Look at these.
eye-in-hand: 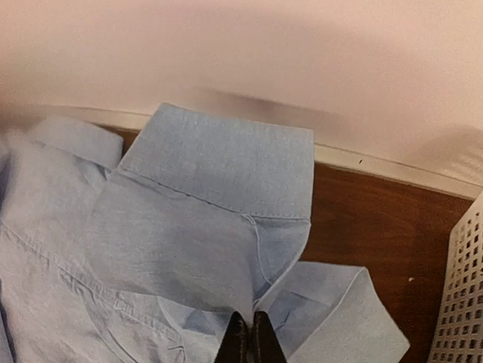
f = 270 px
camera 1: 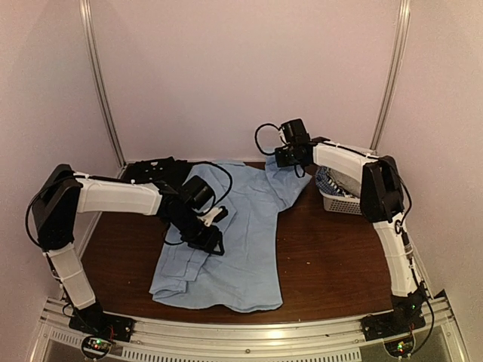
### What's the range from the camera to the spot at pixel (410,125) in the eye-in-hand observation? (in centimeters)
22.1 cm

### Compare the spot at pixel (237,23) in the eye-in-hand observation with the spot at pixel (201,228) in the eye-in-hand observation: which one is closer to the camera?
The spot at pixel (201,228) in the eye-in-hand observation

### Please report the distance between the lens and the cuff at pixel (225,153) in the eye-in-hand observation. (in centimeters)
17.4 cm

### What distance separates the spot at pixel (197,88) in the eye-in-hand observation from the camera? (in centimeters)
24.6 cm

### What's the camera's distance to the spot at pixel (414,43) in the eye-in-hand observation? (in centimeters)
14.9 cm

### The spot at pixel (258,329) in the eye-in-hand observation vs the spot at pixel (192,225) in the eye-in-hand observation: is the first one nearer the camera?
Yes

